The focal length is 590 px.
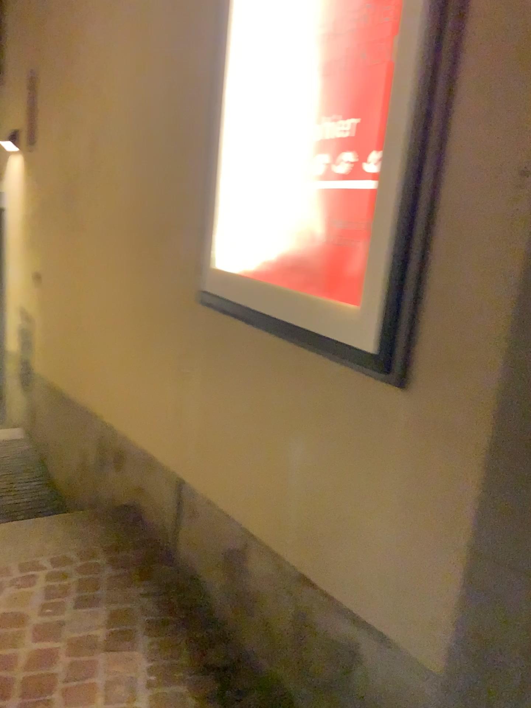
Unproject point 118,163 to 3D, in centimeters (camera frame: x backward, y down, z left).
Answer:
(-280, -87, 69)

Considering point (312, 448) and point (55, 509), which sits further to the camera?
point (55, 509)

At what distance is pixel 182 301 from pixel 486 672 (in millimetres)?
1507

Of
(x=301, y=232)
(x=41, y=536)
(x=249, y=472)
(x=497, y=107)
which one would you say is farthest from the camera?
(x=41, y=536)

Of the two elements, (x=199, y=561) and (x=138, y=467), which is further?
(x=138, y=467)

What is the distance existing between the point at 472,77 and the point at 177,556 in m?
1.93

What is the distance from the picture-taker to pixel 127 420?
273cm

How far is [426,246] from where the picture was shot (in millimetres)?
1100

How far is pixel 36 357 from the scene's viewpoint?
4645 millimetres

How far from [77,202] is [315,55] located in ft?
7.67

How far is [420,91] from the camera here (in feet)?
3.53

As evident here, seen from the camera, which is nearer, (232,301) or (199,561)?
(232,301)

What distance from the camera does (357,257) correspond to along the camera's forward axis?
1.39 m

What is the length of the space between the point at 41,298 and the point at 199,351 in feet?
9.41

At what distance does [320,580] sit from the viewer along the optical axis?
4.67 ft

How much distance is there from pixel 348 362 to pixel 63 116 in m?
3.24

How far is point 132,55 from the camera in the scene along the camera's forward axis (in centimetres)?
256

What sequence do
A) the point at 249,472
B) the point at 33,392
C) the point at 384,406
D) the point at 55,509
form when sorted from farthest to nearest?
the point at 33,392, the point at 55,509, the point at 249,472, the point at 384,406

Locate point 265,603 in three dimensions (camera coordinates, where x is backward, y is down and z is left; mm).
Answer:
(-1656, 724, -3)

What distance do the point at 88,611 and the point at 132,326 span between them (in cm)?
120

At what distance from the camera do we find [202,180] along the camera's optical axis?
1.95m

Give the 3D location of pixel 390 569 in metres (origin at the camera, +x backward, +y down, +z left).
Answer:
(-1.20, 0.46, -0.26)

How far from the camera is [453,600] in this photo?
3.51ft
